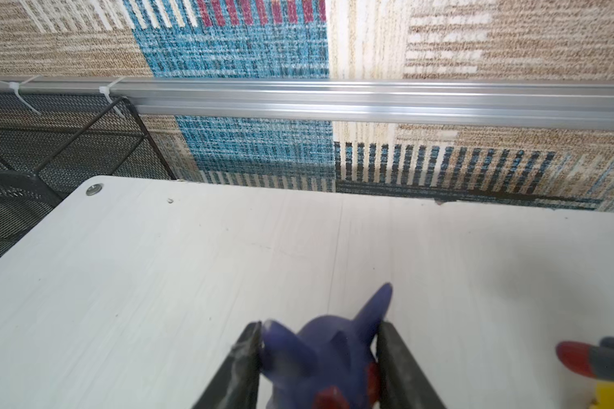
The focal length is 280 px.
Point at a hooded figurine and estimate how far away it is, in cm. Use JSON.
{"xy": [303, 360], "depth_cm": 8.0}
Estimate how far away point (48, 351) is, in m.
0.149
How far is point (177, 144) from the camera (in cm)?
40.2
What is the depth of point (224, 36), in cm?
28.2
